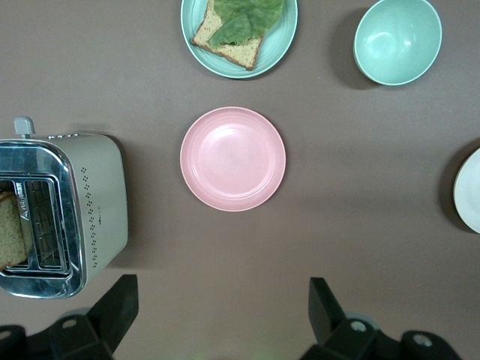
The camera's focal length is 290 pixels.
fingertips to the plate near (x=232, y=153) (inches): 16
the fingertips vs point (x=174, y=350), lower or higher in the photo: higher
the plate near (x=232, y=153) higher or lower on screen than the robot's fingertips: higher
